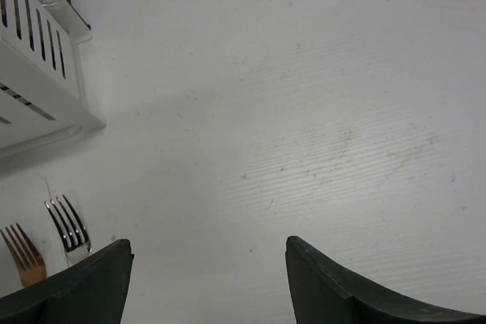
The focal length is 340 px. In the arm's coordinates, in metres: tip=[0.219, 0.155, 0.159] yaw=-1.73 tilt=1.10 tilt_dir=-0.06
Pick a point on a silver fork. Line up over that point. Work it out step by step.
Silver fork: pixel (69, 225)
Where the gripper would land: (247, 260)
Error right in the image ≈ -0.164 m
Error up in the image ≈ 0.035 m
Image right, in the arm's axes = (cos(yaw), sin(yaw)) = (cos(-1.73), sin(-1.73)) = (-0.159, -0.987)
Image up, in the arm's axes = (-sin(yaw), cos(yaw)) = (0.987, -0.159)
Move = error right × image right + error up × image up = -0.164 × (-0.159, -0.987) + 0.035 × (0.987, -0.159) = (0.061, 0.156) m
New position = tip + move = (0.219, 0.155) + (0.061, 0.156) = (0.280, 0.311) m
Distance to move = √(0.061² + 0.156²) = 0.168 m
Lined up before the move (within 0.02 m)? 0.168 ≥ 0.02, so no
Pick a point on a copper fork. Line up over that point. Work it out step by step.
Copper fork: pixel (27, 258)
Where the gripper would land: (247, 260)
Error right in the image ≈ -0.199 m
Error up in the image ≈ 0.003 m
Image right, in the arm's axes = (cos(yaw), sin(yaw)) = (cos(-1.73), sin(-1.73)) = (-0.159, -0.987)
Image up, in the arm's axes = (-sin(yaw), cos(yaw)) = (0.987, -0.159)
Move = error right × image right + error up × image up = -0.199 × (-0.159, -0.987) + 0.003 × (0.987, -0.159) = (0.035, 0.196) m
New position = tip + move = (0.219, 0.155) + (0.035, 0.196) = (0.254, 0.351) m
Distance to move = √(0.035² + 0.196²) = 0.199 m
Lined up before the move (within 0.02 m)? 0.199 ≥ 0.02, so no
